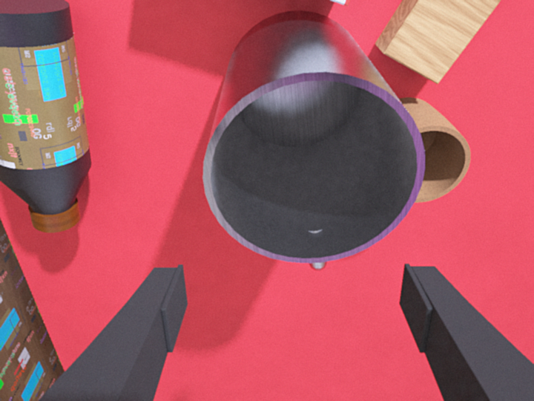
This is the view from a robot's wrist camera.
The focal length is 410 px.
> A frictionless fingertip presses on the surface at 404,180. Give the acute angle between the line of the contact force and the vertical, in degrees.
90
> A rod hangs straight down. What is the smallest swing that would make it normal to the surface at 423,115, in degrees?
89
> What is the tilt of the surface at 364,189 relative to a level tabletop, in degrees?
90
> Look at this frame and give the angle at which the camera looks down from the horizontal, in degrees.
56
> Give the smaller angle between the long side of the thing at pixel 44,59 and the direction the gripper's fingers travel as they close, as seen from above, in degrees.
82
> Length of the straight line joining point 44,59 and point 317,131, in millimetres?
161
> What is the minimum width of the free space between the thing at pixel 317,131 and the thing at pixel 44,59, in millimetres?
81
